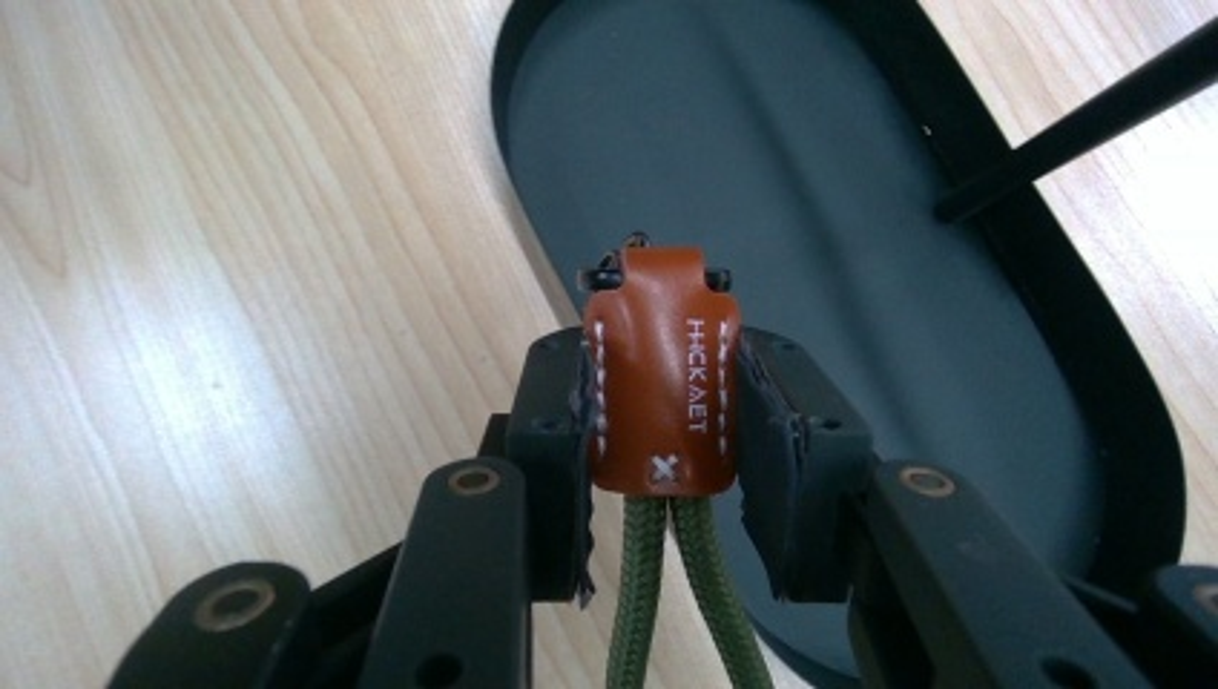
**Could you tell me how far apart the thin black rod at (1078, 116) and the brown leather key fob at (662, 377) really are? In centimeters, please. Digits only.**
15.3

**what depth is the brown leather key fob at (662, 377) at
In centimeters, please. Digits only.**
9.3

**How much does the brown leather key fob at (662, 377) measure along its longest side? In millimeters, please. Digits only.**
37

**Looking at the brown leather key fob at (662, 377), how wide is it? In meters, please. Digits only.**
0.022

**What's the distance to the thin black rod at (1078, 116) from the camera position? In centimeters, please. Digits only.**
16.5

